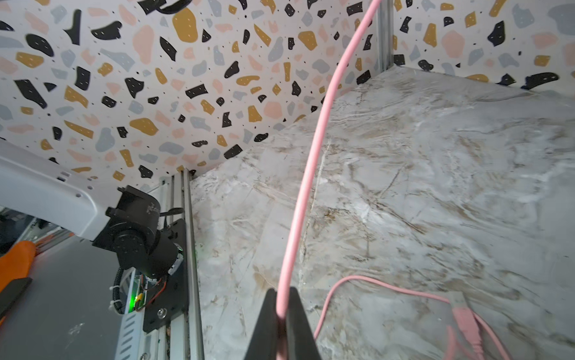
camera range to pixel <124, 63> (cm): 48
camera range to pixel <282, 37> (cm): 59
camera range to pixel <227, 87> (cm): 59
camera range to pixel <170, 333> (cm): 32
